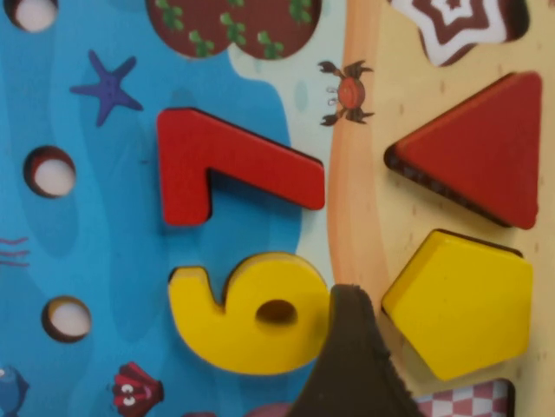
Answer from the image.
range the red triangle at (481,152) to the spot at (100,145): 88 millimeters
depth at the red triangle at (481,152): 120 millimeters
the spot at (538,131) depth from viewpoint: 119 millimeters
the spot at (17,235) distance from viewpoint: 129 millimeters
